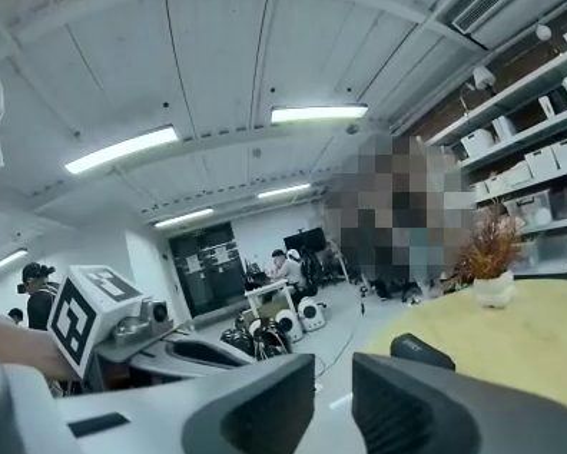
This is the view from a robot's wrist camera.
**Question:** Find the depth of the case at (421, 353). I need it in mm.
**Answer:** Around 272mm.

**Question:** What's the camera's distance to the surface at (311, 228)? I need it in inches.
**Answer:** Somewhere near 220.4in.

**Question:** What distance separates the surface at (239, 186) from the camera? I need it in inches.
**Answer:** Roughly 178.9in.

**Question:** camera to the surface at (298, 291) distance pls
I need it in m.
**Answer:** It's 3.223m away.

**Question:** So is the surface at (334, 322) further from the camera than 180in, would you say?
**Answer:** No

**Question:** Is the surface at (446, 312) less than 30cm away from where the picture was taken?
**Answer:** No

